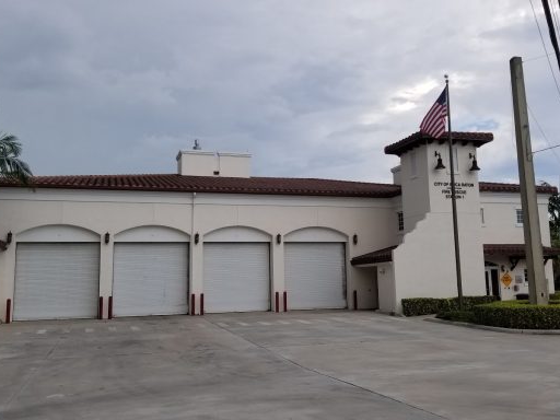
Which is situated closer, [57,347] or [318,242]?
[57,347]

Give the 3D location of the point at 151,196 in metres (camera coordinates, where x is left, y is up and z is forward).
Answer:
(6.00, 0.64, 26.47)

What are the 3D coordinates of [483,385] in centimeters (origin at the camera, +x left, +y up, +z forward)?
(-346, -298, 959)

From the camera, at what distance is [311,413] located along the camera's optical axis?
7.75m

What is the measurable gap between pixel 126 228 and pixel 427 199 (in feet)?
46.2

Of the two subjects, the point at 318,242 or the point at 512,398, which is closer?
the point at 512,398

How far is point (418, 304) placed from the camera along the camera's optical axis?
2447 centimetres

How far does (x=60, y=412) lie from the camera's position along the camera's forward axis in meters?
8.22

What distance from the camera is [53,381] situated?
11.0 meters

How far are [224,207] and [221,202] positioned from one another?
27cm

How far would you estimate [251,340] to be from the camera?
1679 centimetres

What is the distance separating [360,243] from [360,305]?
10.5ft

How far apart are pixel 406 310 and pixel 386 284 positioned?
1867 mm

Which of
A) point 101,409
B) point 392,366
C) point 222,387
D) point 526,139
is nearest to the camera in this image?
point 101,409

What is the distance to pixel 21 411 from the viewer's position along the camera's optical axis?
8.37m

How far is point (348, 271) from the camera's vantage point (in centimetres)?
2912

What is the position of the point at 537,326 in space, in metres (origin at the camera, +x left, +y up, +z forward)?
(-8.18, -3.70, 17.94)

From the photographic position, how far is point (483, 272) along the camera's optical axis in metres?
26.6

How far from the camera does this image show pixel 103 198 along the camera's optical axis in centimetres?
2583

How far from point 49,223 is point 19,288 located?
3053 mm

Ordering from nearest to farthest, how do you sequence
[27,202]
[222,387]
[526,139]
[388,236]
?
1. [222,387]
2. [526,139]
3. [27,202]
4. [388,236]

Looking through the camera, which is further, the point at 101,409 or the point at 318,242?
the point at 318,242

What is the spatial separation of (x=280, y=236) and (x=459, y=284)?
931 centimetres
